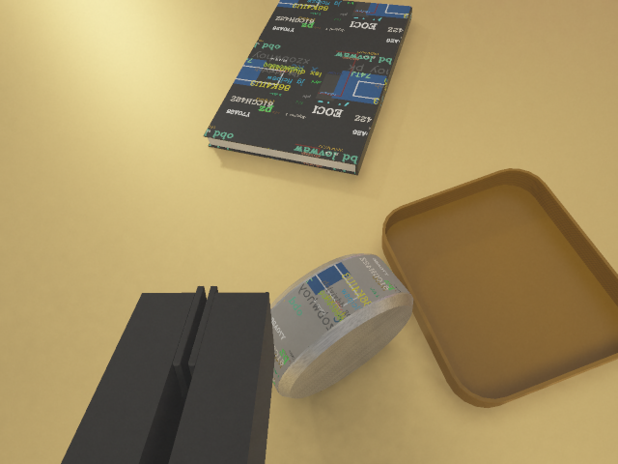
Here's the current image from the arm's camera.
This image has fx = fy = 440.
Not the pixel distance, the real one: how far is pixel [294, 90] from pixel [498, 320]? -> 240 mm
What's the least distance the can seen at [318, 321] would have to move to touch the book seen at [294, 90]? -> 99 mm
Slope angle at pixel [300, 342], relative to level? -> 31 deg
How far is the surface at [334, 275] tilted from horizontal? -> 12 deg
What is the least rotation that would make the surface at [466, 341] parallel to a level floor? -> 0 deg
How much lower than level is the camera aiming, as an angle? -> 59 deg
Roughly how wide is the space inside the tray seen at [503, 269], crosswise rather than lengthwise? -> 111 mm
